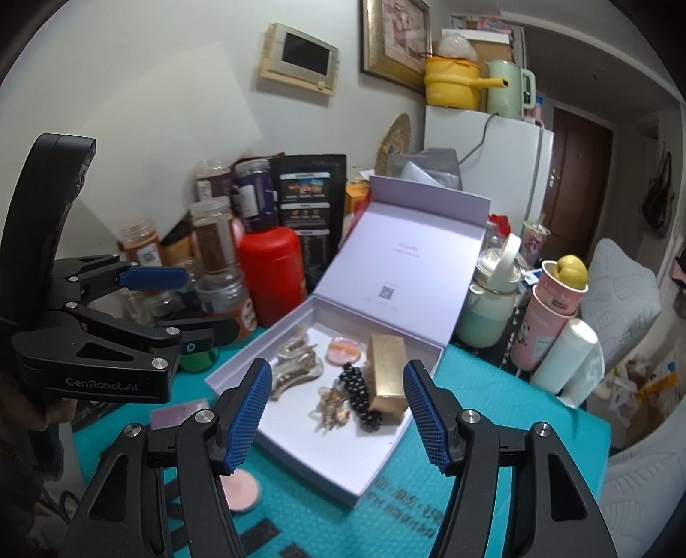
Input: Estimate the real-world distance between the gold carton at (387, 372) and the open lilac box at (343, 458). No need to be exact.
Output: 11 centimeters
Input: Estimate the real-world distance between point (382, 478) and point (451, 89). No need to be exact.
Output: 109 centimeters
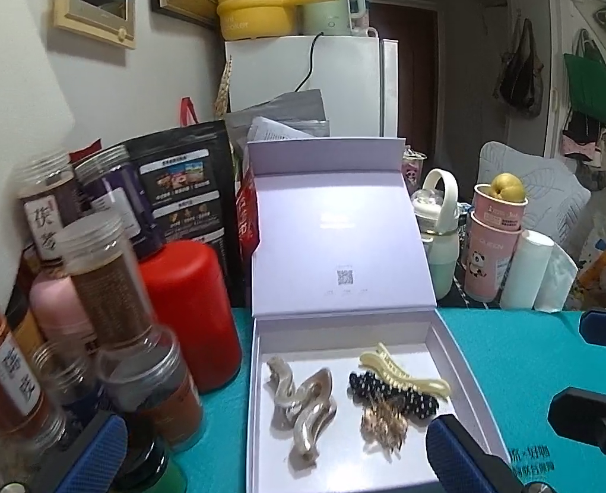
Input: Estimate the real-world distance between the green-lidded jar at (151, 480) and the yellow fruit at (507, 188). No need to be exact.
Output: 55 centimeters
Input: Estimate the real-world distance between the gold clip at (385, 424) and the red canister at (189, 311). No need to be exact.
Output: 22 centimeters
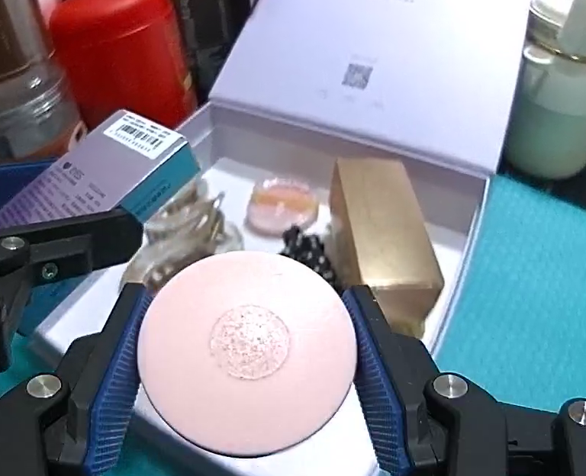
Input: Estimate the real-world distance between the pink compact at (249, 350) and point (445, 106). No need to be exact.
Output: 25 centimeters
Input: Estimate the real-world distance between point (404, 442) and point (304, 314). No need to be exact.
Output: 4 centimeters
